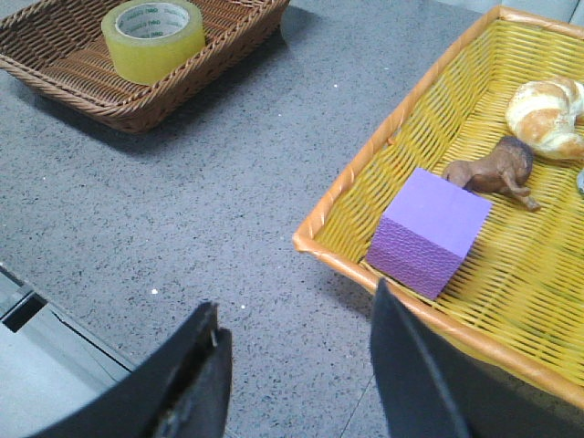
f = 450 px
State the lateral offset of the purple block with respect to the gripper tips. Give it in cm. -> right by 9.3
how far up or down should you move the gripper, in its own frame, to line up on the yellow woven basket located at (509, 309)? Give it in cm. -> down by 11.8
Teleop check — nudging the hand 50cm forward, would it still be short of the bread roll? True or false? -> False
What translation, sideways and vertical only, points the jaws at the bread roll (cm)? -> right by 22.8; up by 1.1
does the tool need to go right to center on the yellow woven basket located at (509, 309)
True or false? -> True
